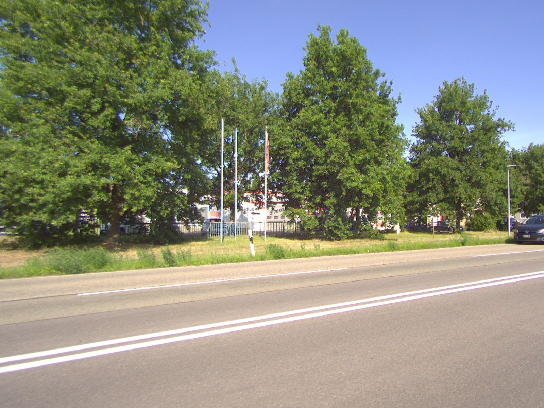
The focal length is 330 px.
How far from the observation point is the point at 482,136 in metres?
27.7

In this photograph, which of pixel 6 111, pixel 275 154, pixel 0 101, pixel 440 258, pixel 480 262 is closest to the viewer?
pixel 480 262

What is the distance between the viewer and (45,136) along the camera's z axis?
13925 millimetres

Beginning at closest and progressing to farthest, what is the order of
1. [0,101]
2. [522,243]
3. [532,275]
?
1. [532,275]
2. [0,101]
3. [522,243]

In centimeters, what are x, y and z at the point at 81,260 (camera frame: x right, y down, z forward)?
(-517, 149, 947)

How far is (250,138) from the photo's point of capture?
72.2 feet

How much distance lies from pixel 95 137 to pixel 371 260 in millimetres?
13122

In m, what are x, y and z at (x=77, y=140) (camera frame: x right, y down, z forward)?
(-7.49, -2.35, 13.51)

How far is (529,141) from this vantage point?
42.2 m

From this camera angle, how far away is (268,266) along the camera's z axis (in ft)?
30.5

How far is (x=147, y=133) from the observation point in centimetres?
1732

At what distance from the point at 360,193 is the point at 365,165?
143 inches

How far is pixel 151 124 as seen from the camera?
15.8 meters

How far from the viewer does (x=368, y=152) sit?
2045 centimetres

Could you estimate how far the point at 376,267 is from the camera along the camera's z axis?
8.87 m

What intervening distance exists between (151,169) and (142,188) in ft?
3.95

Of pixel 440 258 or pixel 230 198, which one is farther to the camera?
pixel 230 198

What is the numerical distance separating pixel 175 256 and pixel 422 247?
10.5 metres

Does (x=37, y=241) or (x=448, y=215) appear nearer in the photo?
(x=37, y=241)

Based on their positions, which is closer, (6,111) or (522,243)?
(6,111)

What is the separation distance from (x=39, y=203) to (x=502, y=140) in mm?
35025

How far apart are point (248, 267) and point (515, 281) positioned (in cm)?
630

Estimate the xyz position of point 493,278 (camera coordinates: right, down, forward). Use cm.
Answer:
(473, 152, 684)
